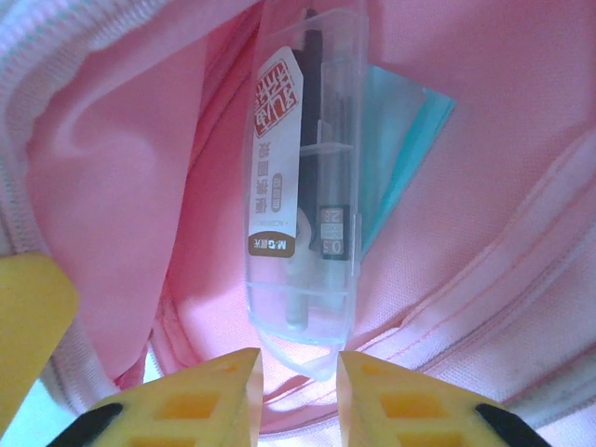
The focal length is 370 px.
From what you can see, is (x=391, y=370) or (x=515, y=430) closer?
(x=515, y=430)

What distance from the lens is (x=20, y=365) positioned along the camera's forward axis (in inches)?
2.60

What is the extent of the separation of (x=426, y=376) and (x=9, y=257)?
0.086m

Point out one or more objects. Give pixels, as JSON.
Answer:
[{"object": "clear plastic pen case", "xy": [298, 186]}]

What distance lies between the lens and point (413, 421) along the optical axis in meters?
0.059

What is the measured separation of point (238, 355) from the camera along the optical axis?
0.085 m

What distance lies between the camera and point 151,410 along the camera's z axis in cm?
6.3

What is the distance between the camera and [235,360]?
82mm

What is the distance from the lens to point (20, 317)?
68mm

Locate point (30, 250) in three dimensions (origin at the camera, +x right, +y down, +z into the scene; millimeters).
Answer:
(-56, 5, 76)

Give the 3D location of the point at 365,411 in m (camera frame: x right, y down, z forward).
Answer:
(0.011, 0.031, 0.062)

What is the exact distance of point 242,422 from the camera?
6.6cm

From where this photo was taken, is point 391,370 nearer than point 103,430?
No

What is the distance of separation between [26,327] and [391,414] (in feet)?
0.234

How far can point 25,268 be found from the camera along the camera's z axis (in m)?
0.072

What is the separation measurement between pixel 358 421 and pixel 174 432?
0.030 metres
